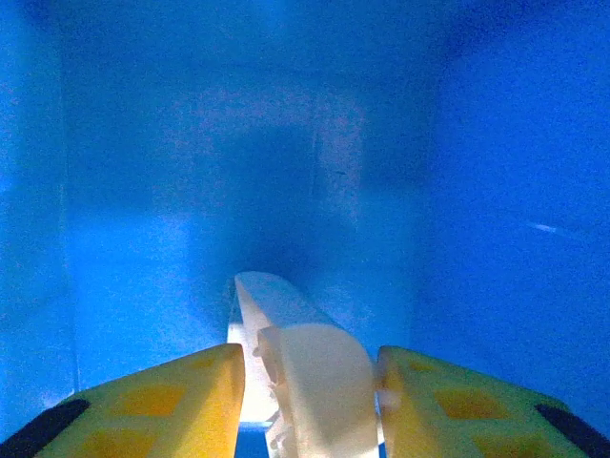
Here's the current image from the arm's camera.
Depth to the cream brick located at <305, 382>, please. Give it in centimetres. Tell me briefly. That's 7.8 centimeters.
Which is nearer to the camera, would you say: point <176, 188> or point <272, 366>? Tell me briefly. Pretty sure it's point <272, 366>.
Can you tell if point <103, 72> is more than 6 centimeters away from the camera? yes
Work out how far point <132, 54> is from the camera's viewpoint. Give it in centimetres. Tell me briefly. It's roughly 11.7 centimeters from the lens.
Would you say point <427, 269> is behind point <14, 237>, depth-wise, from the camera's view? yes
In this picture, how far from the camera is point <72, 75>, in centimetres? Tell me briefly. It's 11.5 centimeters away.
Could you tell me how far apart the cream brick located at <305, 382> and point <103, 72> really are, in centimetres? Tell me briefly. Looks like 11.1 centimeters.
